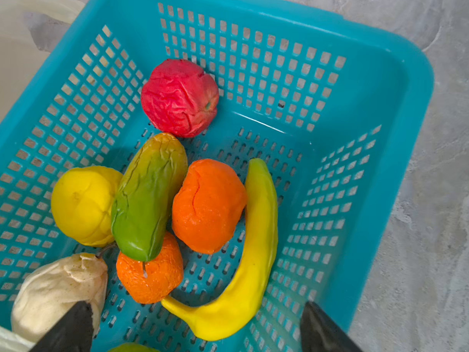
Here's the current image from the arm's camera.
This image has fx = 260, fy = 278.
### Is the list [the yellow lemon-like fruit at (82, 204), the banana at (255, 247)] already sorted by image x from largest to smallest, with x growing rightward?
no

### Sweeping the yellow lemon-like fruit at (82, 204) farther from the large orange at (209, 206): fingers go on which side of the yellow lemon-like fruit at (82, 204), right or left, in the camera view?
right

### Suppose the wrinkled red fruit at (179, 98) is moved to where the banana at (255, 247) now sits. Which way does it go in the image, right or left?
right

